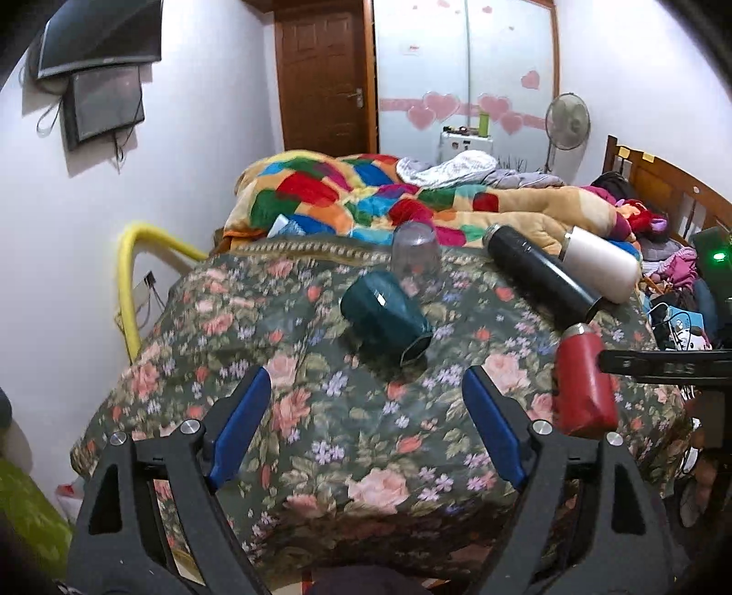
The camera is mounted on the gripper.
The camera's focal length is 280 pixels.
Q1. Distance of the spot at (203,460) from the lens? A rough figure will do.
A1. about 60 mm

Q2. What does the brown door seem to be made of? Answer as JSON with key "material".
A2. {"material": "wood"}

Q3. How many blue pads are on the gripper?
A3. Two

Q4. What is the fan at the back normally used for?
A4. Blowing air to cool people

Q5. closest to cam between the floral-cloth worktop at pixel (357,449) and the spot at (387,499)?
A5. the spot at (387,499)

